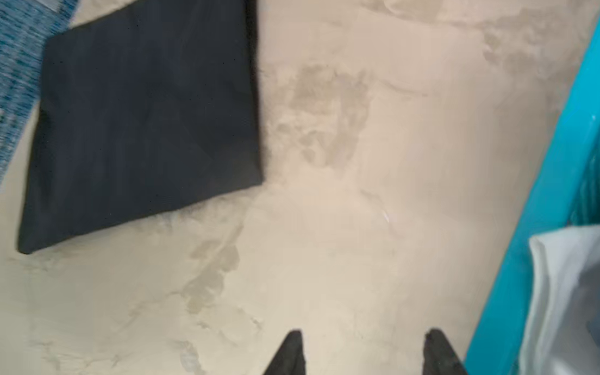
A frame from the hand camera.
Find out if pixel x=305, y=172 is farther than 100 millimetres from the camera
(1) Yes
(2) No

1

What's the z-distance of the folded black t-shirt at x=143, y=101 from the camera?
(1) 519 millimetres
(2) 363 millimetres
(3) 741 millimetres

2

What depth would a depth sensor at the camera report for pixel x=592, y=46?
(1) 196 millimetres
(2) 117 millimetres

2

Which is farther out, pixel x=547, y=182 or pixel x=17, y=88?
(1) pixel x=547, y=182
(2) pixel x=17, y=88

2

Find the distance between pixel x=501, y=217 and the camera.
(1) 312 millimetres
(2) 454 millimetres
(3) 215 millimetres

3

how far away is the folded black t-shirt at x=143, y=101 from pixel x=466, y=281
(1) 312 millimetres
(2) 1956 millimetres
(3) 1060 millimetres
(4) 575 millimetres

1

